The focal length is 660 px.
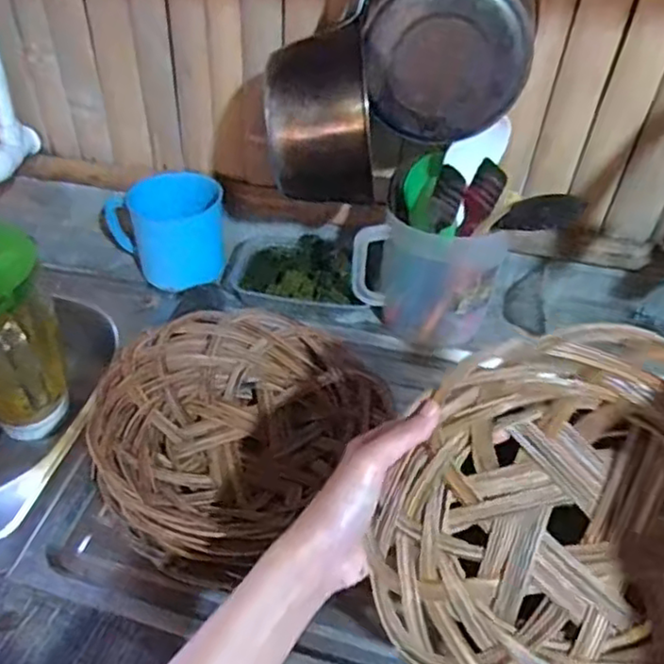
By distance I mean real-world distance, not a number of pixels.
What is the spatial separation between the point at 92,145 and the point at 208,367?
0.408 m

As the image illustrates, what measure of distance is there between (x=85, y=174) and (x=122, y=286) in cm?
17.0

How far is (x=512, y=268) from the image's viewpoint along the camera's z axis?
80.0cm

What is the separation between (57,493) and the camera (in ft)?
1.874

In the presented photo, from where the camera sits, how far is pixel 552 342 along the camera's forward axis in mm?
389

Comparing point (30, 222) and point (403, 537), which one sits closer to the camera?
point (403, 537)

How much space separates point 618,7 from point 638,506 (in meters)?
0.453

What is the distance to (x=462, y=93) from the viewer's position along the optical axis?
571 mm

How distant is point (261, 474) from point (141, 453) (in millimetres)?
99

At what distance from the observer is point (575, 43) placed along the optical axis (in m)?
0.654

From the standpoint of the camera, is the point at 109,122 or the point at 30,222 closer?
the point at 109,122

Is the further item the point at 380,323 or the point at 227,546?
the point at 380,323

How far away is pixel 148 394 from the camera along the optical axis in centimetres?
55.0

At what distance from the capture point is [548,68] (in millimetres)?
674

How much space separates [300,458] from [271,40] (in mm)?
441

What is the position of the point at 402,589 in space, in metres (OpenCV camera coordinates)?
(0.039, 0.156, 0.401)

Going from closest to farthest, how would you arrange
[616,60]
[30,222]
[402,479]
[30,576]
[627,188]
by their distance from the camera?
[402,479] → [30,576] → [616,60] → [627,188] → [30,222]

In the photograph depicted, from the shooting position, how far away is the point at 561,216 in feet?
2.106

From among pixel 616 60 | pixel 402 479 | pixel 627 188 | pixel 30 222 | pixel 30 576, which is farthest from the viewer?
pixel 30 222

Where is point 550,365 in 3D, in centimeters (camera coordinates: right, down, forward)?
(12.2, 2.0, 39.7)

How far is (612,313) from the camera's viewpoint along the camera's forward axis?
799 mm

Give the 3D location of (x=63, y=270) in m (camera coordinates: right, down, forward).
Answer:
(-0.346, -0.079, 0.798)

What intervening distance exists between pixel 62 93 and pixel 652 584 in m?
0.783
